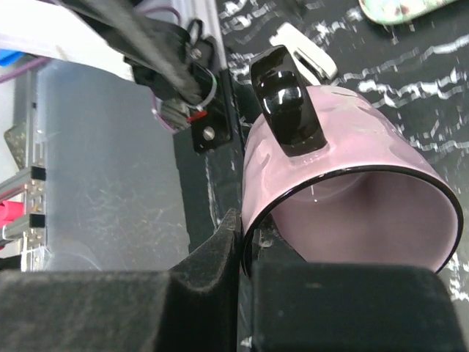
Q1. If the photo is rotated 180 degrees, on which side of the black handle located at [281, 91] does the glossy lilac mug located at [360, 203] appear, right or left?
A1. Left

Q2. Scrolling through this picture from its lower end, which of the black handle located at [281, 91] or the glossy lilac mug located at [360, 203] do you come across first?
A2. The glossy lilac mug

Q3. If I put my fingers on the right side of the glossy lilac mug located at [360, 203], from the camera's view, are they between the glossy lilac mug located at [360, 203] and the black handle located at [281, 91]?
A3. No

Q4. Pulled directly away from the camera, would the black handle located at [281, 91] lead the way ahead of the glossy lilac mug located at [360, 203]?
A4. No

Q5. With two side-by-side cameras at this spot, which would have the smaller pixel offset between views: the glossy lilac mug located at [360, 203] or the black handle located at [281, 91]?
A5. The glossy lilac mug

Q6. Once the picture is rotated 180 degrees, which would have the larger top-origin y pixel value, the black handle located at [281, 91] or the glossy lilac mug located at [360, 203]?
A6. The black handle

